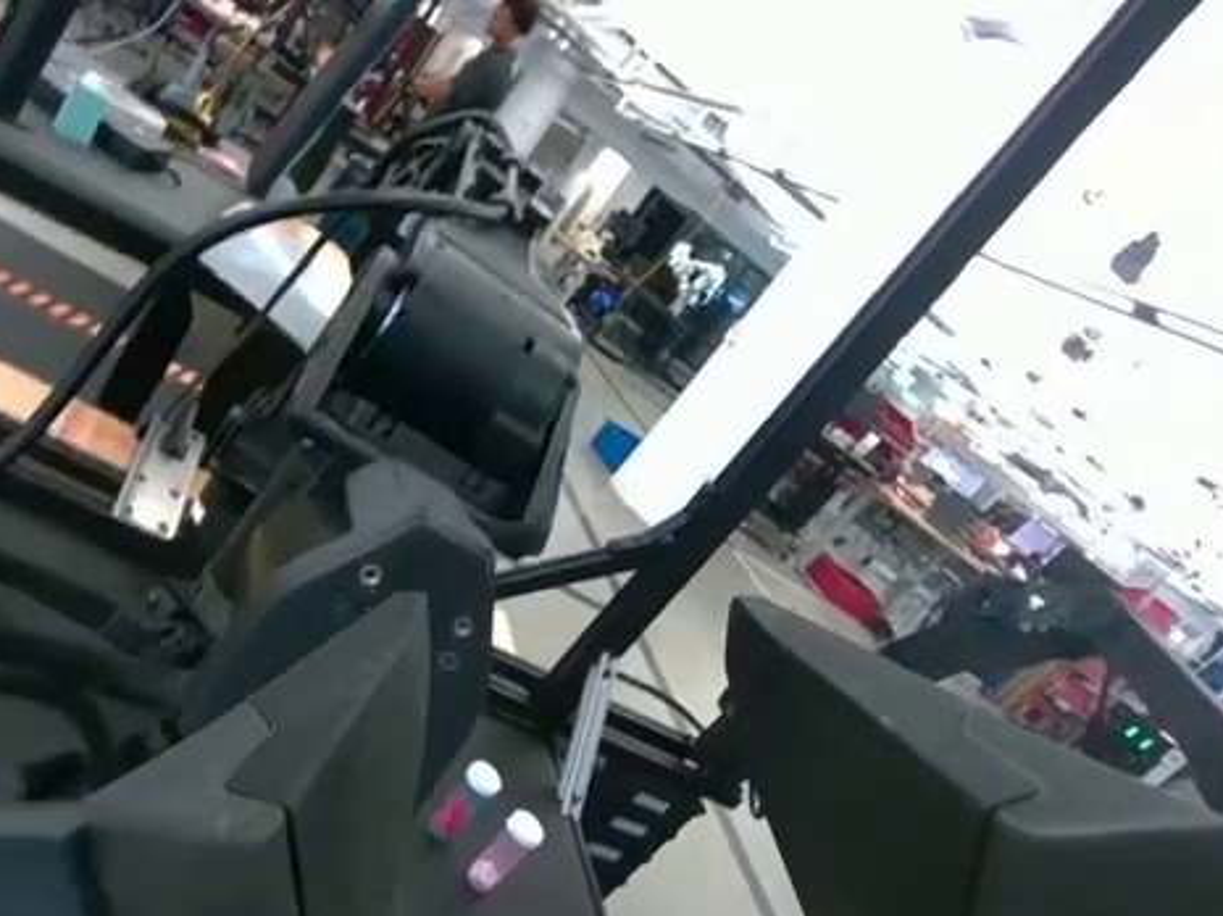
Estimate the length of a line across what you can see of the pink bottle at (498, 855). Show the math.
True size: about 6.8 cm
Opposite edges: (471, 883), (536, 818)
Apparent size = sqrt((536 - 471)^2 + (883 - 818)^2) = 92 px
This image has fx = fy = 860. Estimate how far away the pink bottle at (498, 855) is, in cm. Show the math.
Depth = focal length * true size / apparent size = 860 * 6.8 / 92 = 63.6 cm
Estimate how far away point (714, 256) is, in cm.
545.6
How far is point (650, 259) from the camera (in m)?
5.61
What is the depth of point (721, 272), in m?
5.45
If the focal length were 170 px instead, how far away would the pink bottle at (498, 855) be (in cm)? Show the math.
Depth = focal length * true size / apparent size = 170 * 6.8 / 92 = 12.6 cm
